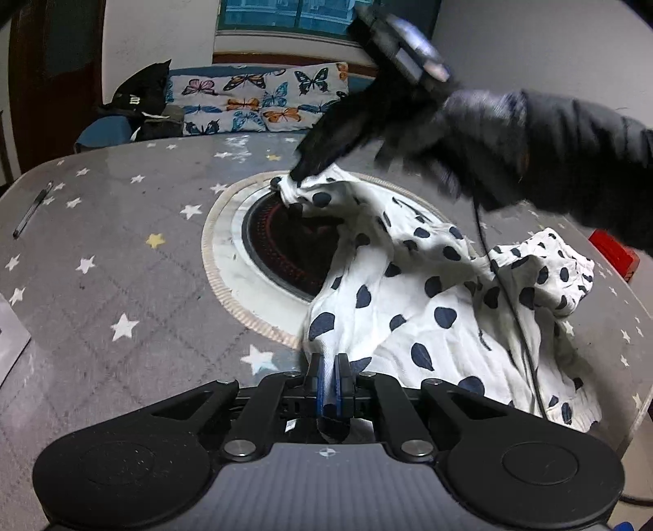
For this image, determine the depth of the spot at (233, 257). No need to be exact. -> 11 inches
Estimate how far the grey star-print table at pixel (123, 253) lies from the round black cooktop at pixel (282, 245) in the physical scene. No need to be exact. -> 6 inches
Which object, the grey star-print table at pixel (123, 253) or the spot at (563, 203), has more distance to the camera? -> the grey star-print table at pixel (123, 253)
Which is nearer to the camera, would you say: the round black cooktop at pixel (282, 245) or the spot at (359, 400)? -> the spot at (359, 400)
